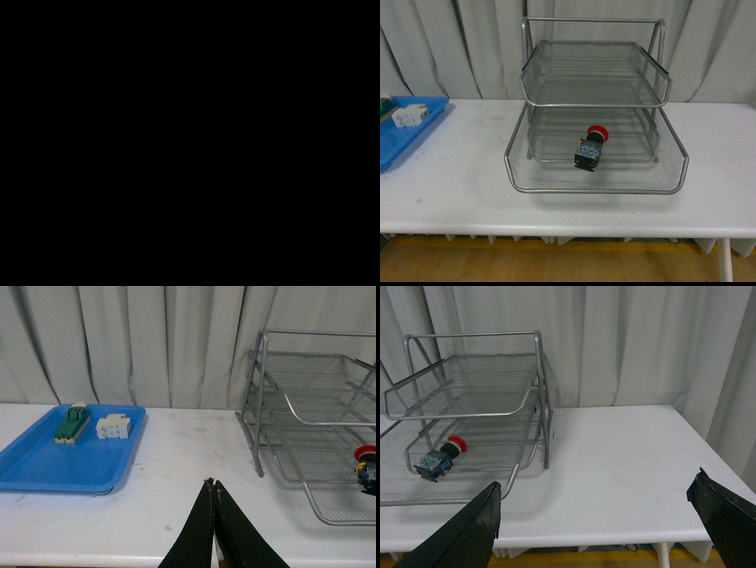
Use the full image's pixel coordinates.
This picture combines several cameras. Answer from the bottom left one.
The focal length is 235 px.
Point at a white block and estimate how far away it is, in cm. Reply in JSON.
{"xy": [113, 426], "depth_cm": 58.4}
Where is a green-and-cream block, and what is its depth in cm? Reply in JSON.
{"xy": [71, 422], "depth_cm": 60.2}
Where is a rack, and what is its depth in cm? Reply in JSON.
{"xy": [276, 391], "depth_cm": 42.9}
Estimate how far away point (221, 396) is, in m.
0.718
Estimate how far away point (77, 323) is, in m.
0.601
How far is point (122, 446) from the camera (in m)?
0.569
